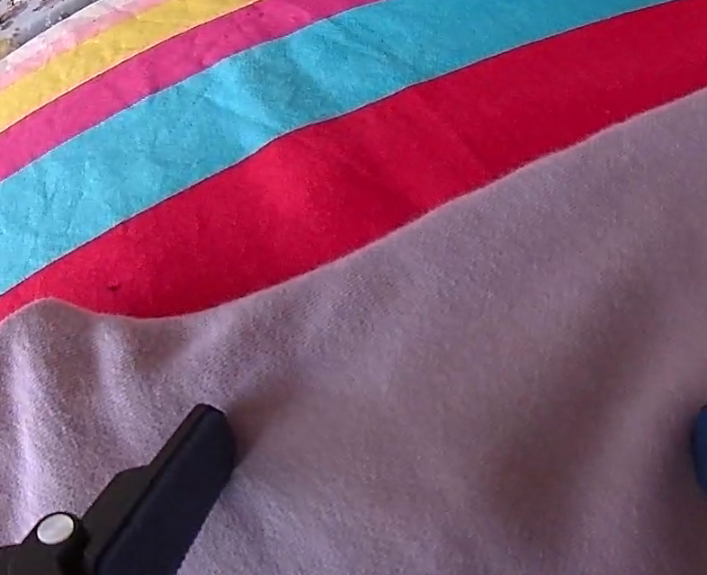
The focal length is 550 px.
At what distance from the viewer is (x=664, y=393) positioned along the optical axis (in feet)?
0.343

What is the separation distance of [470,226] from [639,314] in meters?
0.046

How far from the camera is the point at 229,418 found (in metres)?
0.119

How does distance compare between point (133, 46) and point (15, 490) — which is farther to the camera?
point (133, 46)

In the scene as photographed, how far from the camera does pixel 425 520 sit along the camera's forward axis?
10.2cm

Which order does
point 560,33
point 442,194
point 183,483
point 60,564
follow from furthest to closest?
1. point 560,33
2. point 442,194
3. point 183,483
4. point 60,564

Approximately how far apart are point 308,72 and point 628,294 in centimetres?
14.1

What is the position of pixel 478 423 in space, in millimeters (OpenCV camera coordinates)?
(25, 28, 110)

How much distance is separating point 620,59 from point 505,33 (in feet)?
0.151

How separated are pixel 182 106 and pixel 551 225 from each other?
14.7cm

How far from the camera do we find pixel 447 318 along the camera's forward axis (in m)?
0.122

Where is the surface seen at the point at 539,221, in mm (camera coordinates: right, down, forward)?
(45, -16, 129)

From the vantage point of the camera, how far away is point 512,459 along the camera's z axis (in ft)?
0.344

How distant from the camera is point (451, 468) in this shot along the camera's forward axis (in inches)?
4.18

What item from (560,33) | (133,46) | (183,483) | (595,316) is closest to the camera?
(183,483)

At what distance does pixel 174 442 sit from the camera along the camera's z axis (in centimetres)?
10.0

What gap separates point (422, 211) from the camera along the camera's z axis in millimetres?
153

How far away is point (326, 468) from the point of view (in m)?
0.111

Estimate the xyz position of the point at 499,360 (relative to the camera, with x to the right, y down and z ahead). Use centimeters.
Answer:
(3.1, 1.6, 11.5)

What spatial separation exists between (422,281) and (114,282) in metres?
0.096

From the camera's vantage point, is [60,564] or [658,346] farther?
[658,346]

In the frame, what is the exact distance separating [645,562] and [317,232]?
0.384ft
